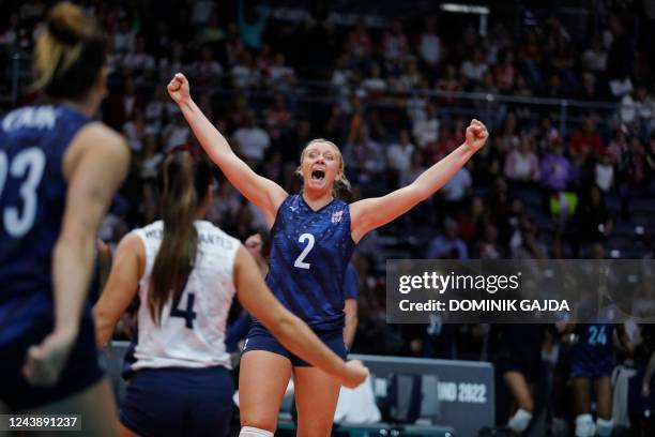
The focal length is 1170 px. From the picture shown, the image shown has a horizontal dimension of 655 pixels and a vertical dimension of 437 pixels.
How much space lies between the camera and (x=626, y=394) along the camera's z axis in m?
13.7

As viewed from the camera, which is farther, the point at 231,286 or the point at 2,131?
the point at 231,286

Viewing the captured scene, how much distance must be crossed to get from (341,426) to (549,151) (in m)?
7.41

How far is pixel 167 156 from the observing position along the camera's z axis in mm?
4484

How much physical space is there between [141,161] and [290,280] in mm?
9741

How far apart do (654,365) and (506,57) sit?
858cm

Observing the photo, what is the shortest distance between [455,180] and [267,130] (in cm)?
286

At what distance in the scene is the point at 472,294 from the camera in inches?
477

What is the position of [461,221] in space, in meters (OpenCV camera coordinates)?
(1.90, 0.04, 16.56)

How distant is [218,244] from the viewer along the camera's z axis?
4484 mm

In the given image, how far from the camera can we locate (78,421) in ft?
11.9

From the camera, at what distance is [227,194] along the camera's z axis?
1562 cm

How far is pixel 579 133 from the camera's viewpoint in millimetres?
18047

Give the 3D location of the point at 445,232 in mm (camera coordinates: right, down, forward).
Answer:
(1638, 200, 16234)

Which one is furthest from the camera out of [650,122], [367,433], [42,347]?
[650,122]

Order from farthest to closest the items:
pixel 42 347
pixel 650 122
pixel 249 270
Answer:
pixel 650 122 > pixel 249 270 > pixel 42 347

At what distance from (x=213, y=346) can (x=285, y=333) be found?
1.25 ft

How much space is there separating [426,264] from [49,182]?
32.5 feet

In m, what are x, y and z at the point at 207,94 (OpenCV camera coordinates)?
(-1.72, -1.77, 16.77)

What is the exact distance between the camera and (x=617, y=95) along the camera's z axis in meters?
19.5

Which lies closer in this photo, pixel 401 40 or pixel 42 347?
pixel 42 347

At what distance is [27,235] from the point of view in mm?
3633
